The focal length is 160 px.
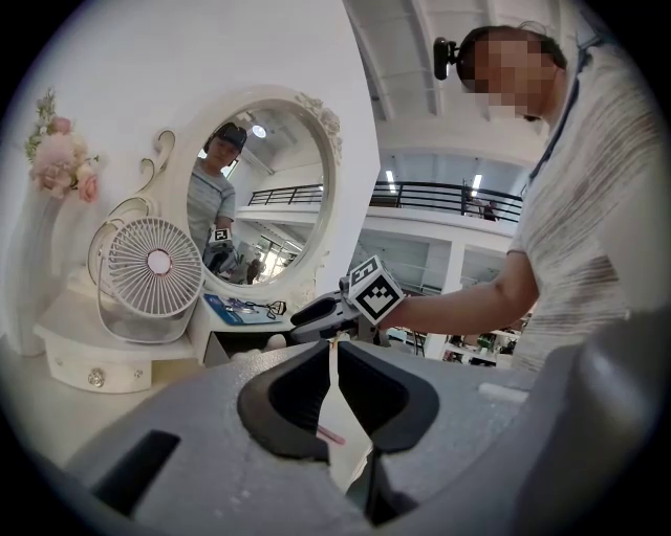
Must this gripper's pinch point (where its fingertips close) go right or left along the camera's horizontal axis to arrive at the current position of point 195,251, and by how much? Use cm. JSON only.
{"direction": "left", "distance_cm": 24.6}

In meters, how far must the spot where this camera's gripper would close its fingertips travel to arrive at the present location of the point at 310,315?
0.207

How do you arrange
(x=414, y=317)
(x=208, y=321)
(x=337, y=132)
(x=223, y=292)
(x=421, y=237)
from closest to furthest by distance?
(x=208, y=321), (x=414, y=317), (x=223, y=292), (x=337, y=132), (x=421, y=237)

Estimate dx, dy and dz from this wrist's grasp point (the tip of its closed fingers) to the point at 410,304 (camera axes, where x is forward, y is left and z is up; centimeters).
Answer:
(14.9, -12.2, -1.6)

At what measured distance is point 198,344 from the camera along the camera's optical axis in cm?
18.5

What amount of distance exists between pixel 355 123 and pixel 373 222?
2.508 metres

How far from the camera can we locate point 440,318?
0.239 m

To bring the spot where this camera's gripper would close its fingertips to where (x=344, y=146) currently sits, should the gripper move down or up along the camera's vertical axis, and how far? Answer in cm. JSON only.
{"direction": "up", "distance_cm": 55.7}

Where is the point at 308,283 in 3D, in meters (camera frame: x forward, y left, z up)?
(0.604, 0.106, -0.072)

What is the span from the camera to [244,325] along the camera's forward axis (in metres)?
0.242

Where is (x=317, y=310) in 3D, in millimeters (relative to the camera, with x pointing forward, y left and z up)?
(304, 38, -91)

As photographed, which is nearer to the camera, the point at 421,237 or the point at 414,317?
the point at 414,317

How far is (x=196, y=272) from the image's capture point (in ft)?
0.681

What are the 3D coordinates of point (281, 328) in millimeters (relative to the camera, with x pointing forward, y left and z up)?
(314, 117, -136)

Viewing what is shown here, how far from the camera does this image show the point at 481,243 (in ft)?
6.661

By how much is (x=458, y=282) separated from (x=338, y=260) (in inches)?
87.38

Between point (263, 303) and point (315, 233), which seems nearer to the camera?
point (263, 303)

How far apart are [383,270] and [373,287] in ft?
0.089

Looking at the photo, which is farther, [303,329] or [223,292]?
[223,292]

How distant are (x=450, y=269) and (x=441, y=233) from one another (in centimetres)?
64.3

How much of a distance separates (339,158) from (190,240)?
58.2 centimetres

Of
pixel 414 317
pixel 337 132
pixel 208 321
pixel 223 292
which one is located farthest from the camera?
pixel 337 132

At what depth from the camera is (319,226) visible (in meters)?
0.616

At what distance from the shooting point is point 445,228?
7.772ft

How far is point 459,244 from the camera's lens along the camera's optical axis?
2.189 m

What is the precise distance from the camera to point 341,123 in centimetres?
51.2

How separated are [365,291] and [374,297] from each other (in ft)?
0.059
